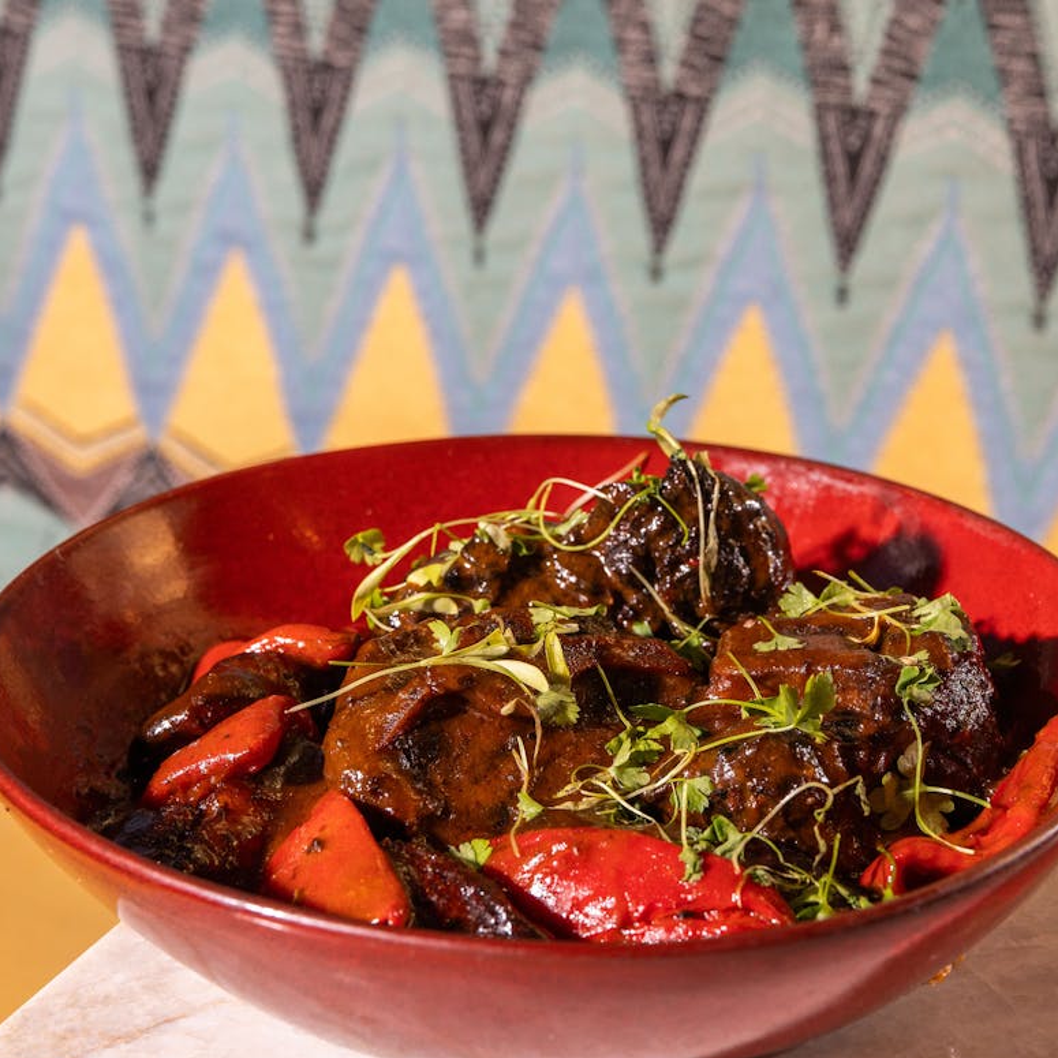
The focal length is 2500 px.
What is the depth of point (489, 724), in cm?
52.1
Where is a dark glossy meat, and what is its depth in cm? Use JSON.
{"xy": [482, 729], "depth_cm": 52.0}
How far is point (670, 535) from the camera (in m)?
0.575
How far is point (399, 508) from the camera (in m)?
0.621
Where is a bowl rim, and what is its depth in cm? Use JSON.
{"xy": [459, 941], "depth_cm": 42.9}
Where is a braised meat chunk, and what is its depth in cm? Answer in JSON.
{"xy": [639, 553], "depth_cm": 57.5}
